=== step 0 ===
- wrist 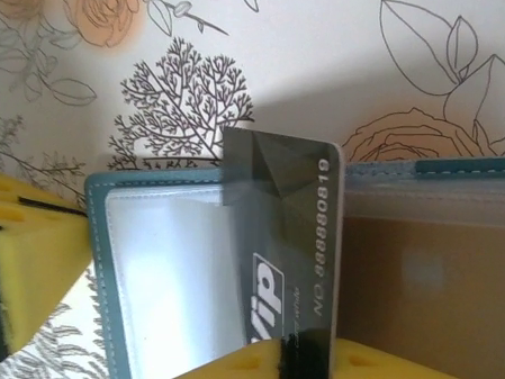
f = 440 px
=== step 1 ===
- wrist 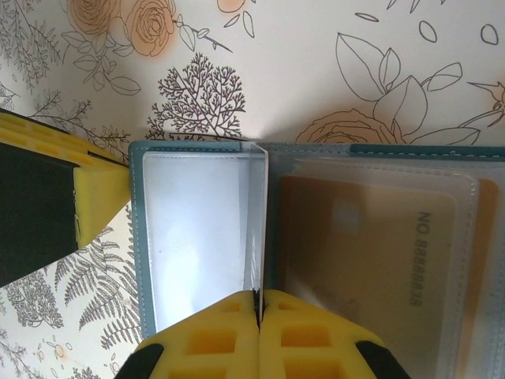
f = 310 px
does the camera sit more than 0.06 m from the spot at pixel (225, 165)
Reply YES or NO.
YES
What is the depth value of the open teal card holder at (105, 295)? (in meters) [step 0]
~0.142 m
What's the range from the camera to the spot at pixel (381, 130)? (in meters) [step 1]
~0.101 m
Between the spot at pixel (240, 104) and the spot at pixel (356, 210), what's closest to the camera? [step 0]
the spot at pixel (356, 210)
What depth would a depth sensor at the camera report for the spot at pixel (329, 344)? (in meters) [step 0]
~0.073 m
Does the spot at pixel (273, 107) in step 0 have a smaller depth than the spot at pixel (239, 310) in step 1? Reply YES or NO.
NO
